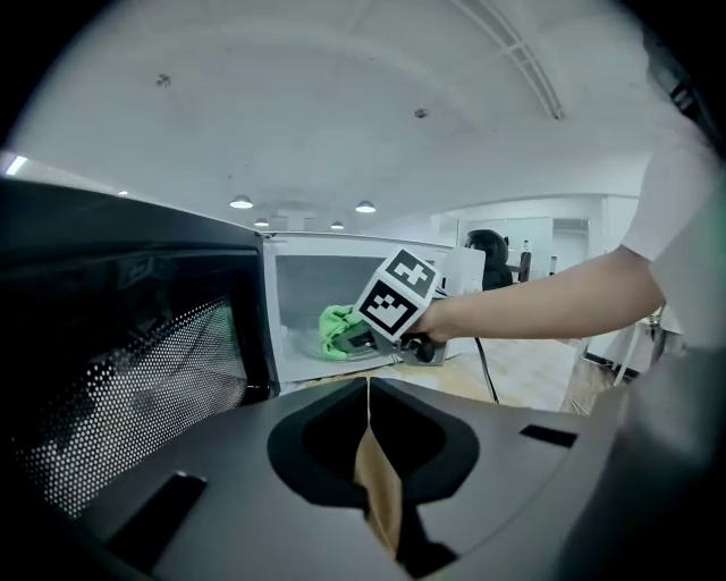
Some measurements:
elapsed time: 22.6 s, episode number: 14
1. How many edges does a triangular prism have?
Nine
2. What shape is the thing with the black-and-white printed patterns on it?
Cube-like, with square faces
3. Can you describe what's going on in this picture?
A person's arm reaches in from the right, holding a device with black-and-white square markers near an open microwave. A bunched green cloth is at the microwave's opening, and dark gripper jaws fill the bottom of the view. Behind them is a bright room with ceiling lights.
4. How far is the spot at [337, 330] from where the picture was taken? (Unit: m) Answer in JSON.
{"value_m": 0.269}
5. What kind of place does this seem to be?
It looks like a bright indoor room with a white ceiling and hanging lights.
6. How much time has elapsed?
22.6 s
